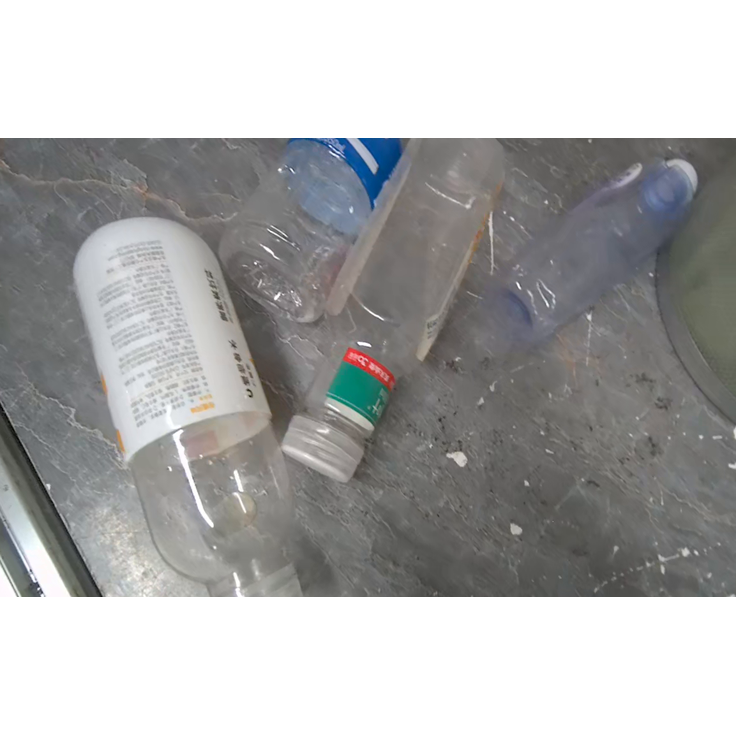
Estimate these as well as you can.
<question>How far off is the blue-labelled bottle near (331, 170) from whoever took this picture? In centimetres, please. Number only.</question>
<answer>24.5</answer>
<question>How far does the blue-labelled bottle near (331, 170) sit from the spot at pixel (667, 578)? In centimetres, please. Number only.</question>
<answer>30.0</answer>
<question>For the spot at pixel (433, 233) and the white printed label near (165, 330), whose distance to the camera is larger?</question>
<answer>spot at pixel (433, 233)</answer>
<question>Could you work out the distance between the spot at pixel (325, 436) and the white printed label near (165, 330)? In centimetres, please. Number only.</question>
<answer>8.2</answer>
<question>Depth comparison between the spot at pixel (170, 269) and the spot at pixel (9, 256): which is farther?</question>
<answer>spot at pixel (9, 256)</answer>
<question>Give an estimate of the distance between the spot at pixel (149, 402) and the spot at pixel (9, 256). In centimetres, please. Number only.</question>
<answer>16.7</answer>
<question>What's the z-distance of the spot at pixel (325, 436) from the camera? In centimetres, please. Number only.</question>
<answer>20.9</answer>
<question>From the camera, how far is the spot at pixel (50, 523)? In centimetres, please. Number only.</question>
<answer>23.1</answer>
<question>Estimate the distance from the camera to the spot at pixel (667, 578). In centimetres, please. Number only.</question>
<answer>23.9</answer>
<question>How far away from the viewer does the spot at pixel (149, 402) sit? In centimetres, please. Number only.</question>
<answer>18.8</answer>
